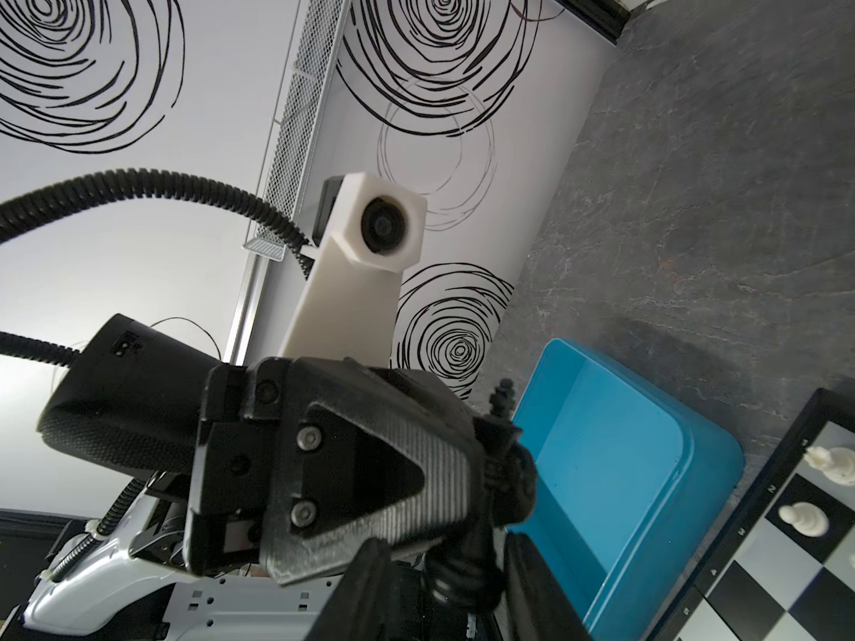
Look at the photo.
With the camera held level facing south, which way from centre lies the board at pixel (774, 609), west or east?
West

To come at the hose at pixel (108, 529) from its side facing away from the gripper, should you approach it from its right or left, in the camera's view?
Left

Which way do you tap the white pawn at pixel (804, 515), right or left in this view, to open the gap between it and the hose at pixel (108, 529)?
Right

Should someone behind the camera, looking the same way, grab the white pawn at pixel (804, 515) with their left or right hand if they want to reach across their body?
Left

